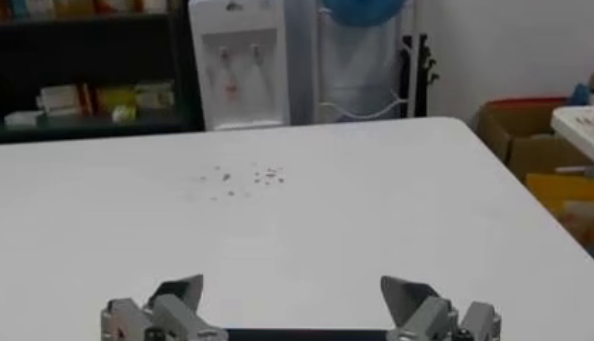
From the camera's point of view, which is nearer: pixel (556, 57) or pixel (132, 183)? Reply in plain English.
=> From the camera's viewpoint, the closer of pixel (556, 57) and pixel (132, 183) is pixel (132, 183).
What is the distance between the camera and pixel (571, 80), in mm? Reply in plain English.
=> From where the picture was taken, pixel (571, 80) is about 2017 mm away.
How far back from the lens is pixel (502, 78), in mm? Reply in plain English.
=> Pixel (502, 78) has a depth from the camera of 1997 mm.
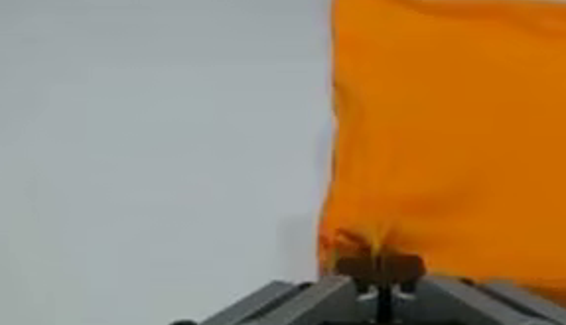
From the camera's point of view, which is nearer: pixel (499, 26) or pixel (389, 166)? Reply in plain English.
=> From the camera's viewpoint, the closer of pixel (499, 26) and pixel (389, 166) is pixel (389, 166).
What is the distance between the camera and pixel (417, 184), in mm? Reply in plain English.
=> From where the picture was taken, pixel (417, 184) is about 313 mm away.
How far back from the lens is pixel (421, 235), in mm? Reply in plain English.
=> Pixel (421, 235) has a depth from the camera of 279 mm.
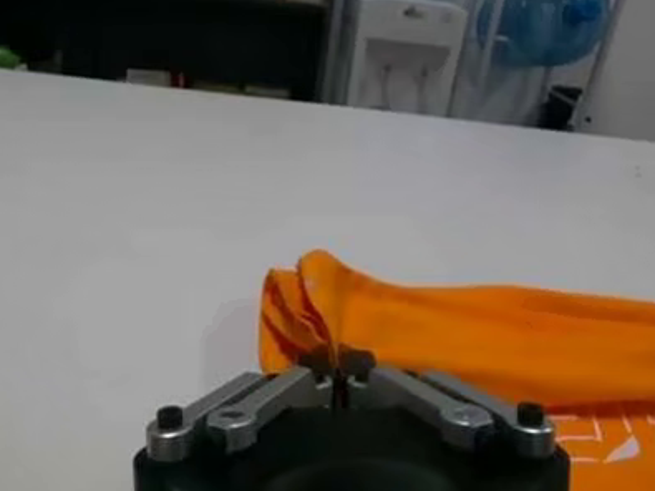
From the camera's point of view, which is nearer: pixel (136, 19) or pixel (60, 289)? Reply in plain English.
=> From the camera's viewpoint, the closer of pixel (136, 19) and pixel (60, 289) is pixel (60, 289).
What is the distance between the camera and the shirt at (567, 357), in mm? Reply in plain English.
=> From where the picture was taken, the shirt at (567, 357) is about 270 mm away.
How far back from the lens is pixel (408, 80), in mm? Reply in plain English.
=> Pixel (408, 80) has a depth from the camera of 1540 mm.
